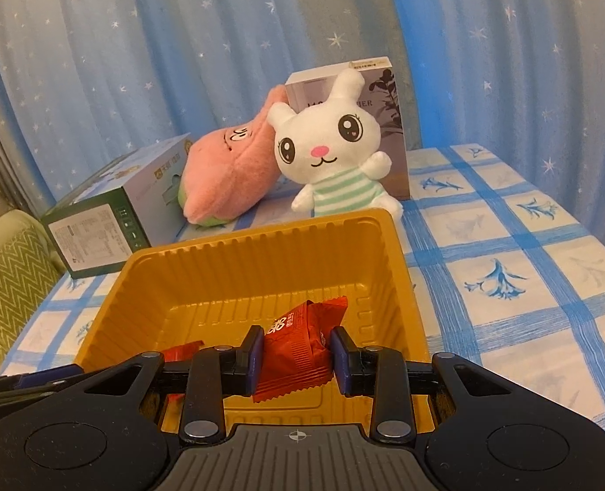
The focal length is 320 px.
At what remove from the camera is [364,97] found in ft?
1.168

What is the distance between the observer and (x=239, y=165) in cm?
44.2

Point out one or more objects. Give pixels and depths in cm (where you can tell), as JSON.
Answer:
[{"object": "striped green shirt", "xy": [347, 192], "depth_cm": 34.2}, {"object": "grey printed box", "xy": [385, 127]}]

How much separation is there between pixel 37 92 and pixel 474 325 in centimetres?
133.9

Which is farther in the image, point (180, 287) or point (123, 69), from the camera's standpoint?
point (123, 69)

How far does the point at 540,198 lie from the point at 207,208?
448 millimetres

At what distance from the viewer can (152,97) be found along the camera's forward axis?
671mm

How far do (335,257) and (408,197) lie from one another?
191mm

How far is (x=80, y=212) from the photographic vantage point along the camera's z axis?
1.318ft

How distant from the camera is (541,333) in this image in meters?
0.214

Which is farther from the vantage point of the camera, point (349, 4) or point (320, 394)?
point (349, 4)

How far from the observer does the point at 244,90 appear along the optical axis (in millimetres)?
646

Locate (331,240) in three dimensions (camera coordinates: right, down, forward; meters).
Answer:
(0.026, -0.005, 0.293)

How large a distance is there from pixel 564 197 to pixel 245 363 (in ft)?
2.380

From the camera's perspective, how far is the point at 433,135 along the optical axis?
589mm

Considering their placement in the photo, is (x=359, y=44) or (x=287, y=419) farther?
(x=359, y=44)

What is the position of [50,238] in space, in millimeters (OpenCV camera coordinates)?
(-418, -16, 430)

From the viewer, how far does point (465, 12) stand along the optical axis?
1.404ft
